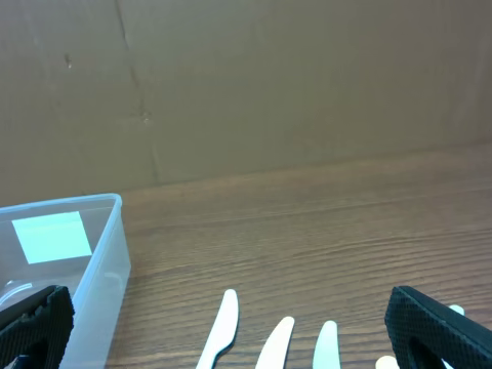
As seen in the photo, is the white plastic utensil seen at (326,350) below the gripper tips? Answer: yes
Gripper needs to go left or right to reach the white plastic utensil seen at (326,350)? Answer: right
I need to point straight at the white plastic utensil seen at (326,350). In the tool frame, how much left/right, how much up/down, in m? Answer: 0.085 metres right and 0.173 metres down
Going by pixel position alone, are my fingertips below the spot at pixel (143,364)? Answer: no
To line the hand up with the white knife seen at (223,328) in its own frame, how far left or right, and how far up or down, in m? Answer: 0.002 metres left and 0.185 metres down
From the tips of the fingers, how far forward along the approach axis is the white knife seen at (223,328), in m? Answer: 0.157 metres
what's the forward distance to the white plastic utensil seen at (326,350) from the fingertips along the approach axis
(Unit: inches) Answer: 4.9 inches
